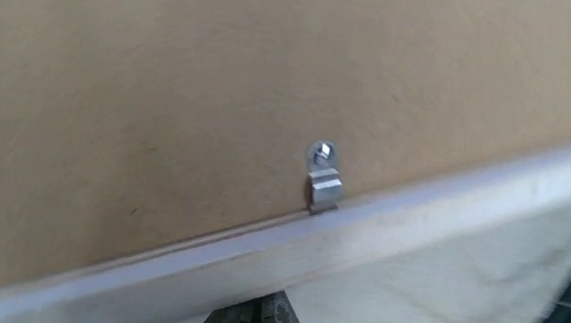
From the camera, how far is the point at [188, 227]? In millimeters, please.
around 121 mm
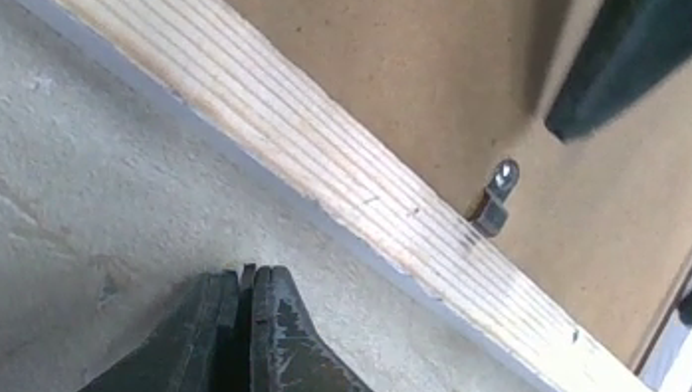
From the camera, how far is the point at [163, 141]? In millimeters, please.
around 136 mm
